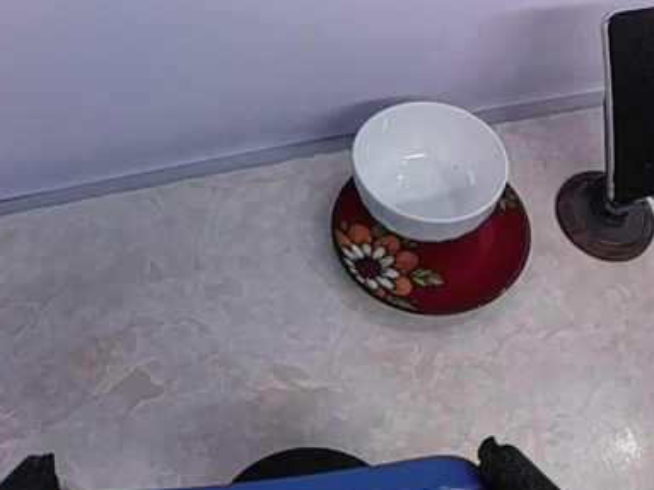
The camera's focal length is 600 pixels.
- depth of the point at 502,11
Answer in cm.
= 48.6
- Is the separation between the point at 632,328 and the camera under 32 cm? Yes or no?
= no
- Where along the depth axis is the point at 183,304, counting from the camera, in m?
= 0.459
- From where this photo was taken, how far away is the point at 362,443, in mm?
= 397
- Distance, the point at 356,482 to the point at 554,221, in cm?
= 45.6
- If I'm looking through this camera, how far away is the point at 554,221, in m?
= 0.494
